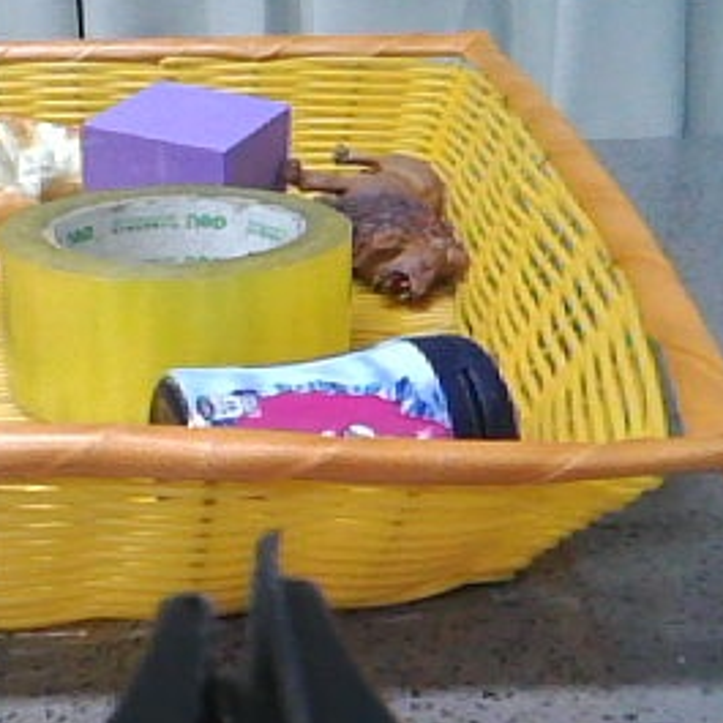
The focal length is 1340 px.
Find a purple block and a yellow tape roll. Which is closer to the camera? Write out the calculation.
Purple block: at (167, 132), depth ≈ 48.8 cm
Yellow tape roll: at (126, 287), depth ≈ 37.1 cm
Compare the depths: 37.1 < 48.8
Closer to the camera: yellow tape roll
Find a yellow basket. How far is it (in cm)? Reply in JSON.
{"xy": [4, 500], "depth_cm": 26.4}
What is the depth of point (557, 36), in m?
0.748
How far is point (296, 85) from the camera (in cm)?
60.4
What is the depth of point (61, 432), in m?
0.258
